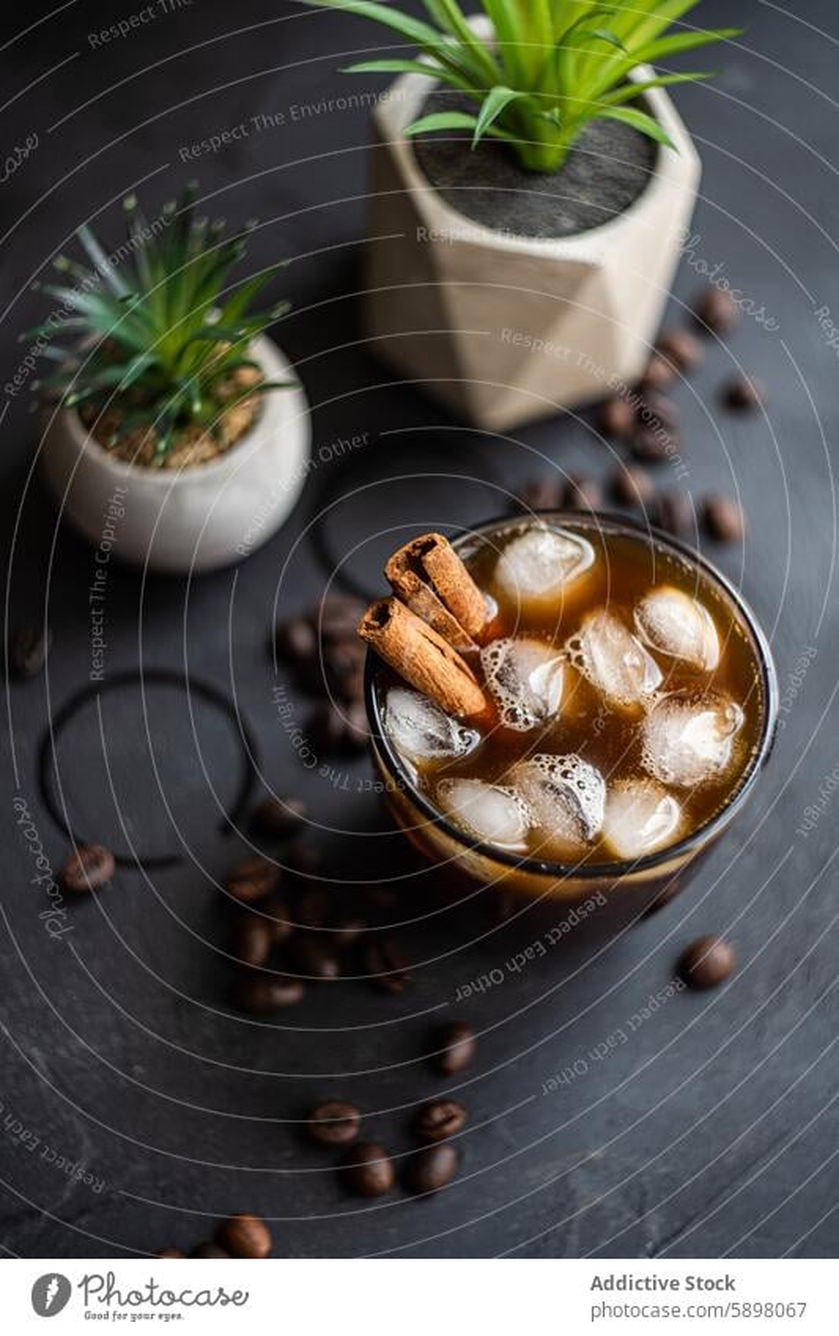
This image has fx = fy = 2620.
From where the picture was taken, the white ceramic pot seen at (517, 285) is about 58 cm away.
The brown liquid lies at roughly 54 cm from the camera.
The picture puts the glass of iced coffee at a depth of 54 cm.
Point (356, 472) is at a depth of 61 cm.
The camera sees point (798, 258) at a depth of 64 cm.
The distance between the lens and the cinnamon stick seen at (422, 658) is 52 cm.
